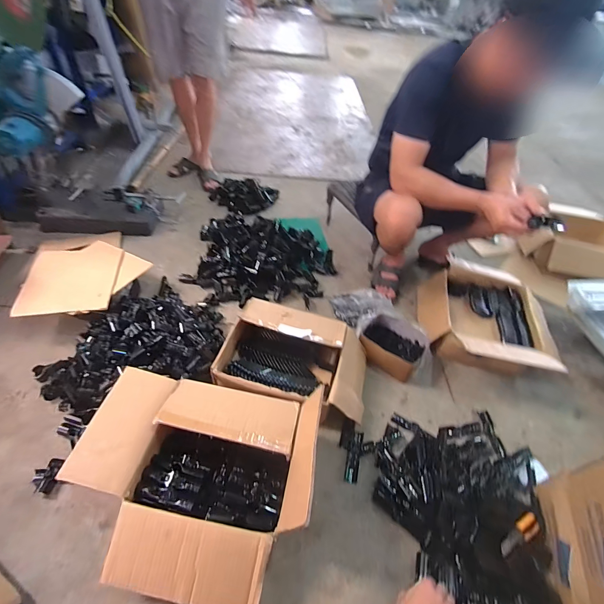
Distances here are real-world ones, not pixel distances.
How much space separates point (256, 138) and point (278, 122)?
37.3 centimetres

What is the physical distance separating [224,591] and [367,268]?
1.13 meters

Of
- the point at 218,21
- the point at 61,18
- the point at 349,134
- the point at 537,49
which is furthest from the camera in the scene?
the point at 349,134

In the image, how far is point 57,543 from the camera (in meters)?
0.68

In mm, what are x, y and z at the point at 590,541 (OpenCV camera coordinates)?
(574, 478, 645)

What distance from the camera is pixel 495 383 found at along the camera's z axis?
1.04 meters

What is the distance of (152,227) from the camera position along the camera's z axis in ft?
4.55

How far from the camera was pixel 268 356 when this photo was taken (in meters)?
0.98

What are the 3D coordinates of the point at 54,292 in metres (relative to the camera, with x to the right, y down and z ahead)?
(-0.758, -0.026, 1.001)

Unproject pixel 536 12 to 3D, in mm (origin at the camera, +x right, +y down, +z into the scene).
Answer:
(539, -663, 786)

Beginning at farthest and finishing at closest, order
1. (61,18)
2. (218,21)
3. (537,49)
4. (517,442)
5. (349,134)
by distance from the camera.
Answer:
(349,134) → (61,18) → (218,21) → (517,442) → (537,49)

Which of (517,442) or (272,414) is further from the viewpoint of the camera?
(517,442)

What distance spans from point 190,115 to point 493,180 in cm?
139.0

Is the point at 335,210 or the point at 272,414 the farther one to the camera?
the point at 335,210

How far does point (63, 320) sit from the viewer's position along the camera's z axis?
109.8 cm

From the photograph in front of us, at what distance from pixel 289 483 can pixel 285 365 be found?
35.7 cm

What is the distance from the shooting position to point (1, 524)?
2.257ft

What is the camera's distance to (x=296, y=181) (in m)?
1.86

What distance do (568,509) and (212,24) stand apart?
6.498 ft

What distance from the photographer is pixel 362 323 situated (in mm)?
1125

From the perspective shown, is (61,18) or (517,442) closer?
(517,442)

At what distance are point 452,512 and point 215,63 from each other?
184.3 cm

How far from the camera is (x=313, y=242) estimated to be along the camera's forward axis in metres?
1.43
